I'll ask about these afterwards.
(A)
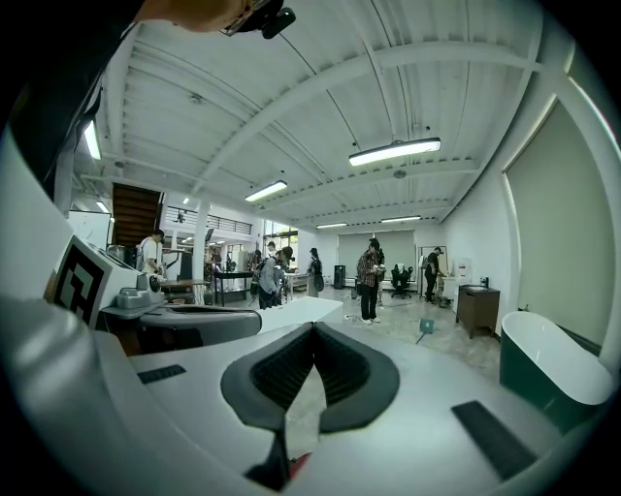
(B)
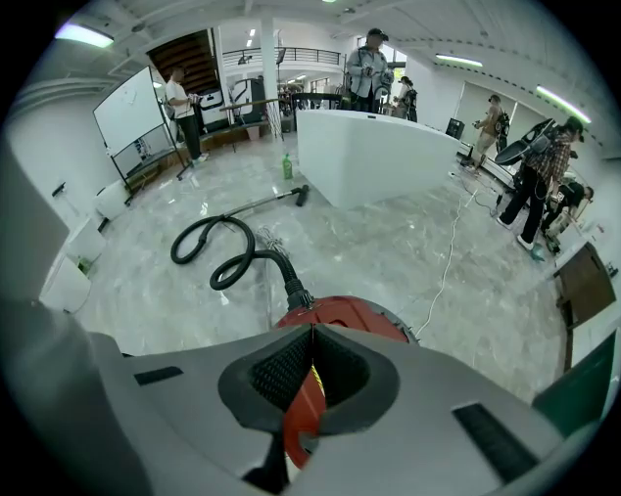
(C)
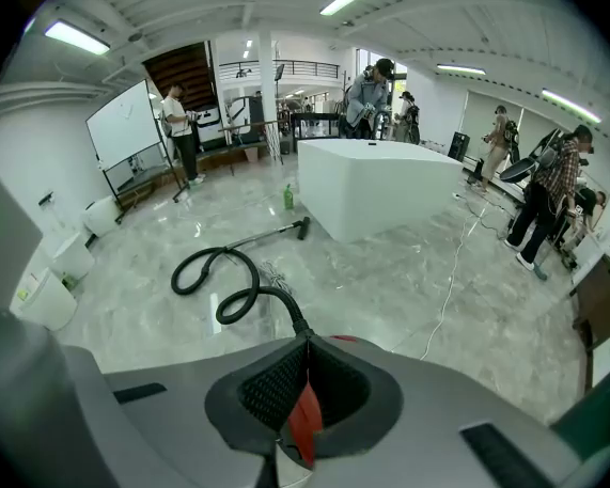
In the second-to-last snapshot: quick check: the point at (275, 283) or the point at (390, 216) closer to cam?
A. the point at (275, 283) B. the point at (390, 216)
A
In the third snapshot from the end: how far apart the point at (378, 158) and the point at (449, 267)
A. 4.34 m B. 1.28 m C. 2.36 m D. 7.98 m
A
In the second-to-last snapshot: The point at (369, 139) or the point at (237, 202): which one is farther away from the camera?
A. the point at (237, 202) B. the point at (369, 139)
A
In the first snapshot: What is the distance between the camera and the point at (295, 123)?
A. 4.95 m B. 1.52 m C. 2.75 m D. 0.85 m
B
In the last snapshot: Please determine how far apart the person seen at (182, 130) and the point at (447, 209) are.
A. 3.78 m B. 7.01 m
A
